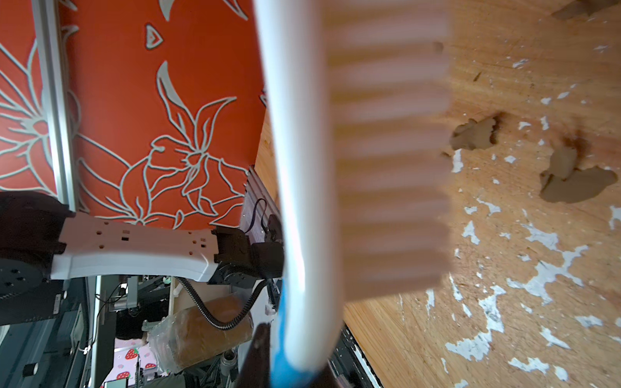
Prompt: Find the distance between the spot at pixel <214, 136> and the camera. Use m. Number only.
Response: 0.644

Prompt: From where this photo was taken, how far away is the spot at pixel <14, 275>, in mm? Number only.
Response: 254

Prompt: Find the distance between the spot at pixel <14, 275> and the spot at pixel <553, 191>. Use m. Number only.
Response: 0.488

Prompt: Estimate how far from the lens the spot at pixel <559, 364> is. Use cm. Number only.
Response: 17.8

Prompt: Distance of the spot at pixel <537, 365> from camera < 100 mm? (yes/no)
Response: no

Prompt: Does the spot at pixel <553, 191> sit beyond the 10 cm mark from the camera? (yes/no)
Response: yes

